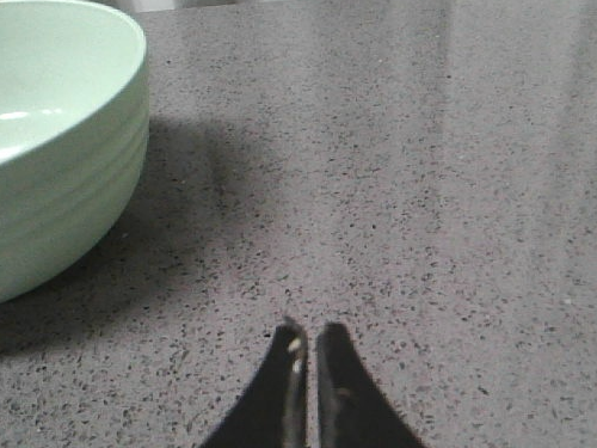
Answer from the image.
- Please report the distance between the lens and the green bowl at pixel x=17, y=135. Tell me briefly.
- Roughly 352 mm.
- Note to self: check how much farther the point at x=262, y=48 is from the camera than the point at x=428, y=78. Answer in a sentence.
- The gap is 69 mm.
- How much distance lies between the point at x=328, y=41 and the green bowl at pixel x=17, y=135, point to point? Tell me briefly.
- About 261 mm, straight-line.
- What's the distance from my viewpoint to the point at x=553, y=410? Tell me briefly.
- Somewhere near 213 mm.
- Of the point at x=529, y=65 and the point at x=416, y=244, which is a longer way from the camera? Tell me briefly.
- Farther: the point at x=529, y=65
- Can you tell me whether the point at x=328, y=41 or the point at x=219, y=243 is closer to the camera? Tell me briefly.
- Should be the point at x=219, y=243.
